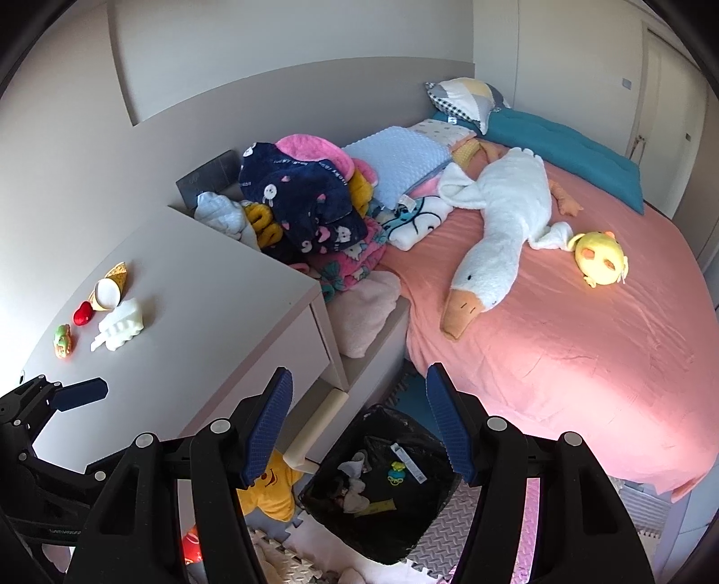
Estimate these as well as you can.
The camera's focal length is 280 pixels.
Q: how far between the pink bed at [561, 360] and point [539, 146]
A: around 128.0 centimeters
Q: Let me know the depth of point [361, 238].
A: around 58.7 centimeters
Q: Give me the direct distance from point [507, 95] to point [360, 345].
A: around 257.9 centimeters
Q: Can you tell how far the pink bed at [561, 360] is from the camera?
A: around 51.7 centimeters
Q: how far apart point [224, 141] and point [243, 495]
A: around 101.9 centimeters
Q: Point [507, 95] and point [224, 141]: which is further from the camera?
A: point [507, 95]
